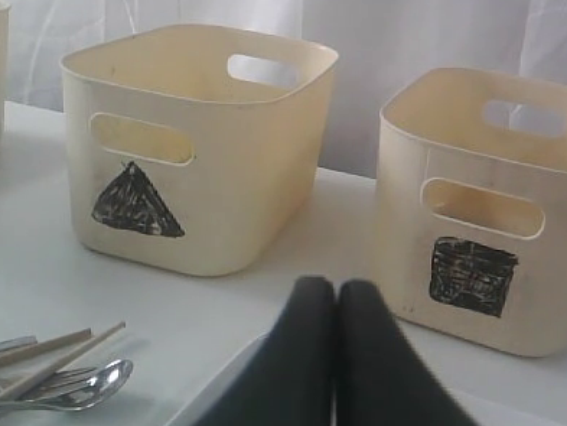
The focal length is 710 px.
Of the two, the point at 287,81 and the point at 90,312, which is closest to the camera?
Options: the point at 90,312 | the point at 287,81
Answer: the point at 90,312
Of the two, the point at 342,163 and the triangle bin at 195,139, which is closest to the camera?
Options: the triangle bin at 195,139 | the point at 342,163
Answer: the triangle bin at 195,139
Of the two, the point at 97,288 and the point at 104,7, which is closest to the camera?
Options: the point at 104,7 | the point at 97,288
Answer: the point at 97,288
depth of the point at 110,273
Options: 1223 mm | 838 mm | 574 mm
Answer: 574 mm
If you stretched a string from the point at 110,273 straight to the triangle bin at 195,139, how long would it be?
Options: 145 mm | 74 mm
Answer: 145 mm
